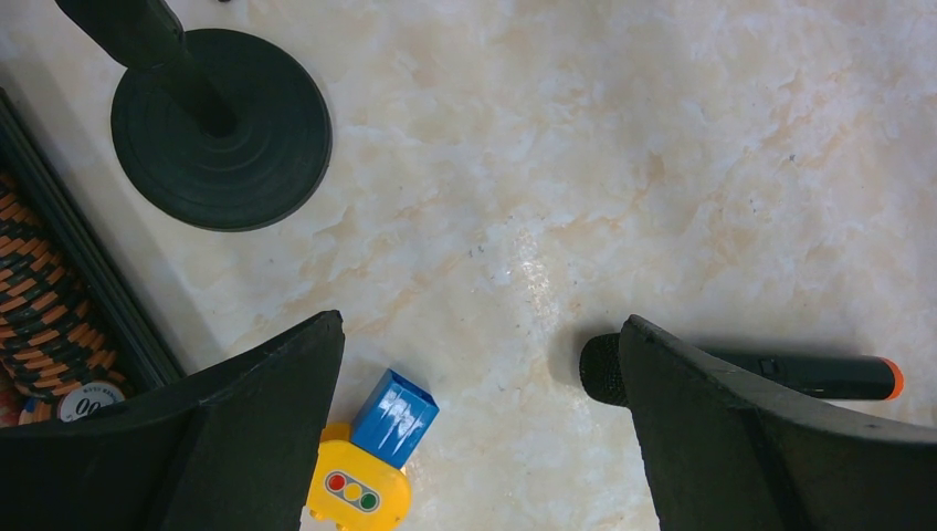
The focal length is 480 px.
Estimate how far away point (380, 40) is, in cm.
28.9
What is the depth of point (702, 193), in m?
0.339
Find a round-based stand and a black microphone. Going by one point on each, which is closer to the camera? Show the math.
Round-based stand: pixel (232, 181), depth ≈ 25.1 cm
Black microphone: pixel (824, 376), depth ≈ 31.8 cm
Comparison: 25.1 < 31.8
Closer: round-based stand
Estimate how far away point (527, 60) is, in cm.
31.0
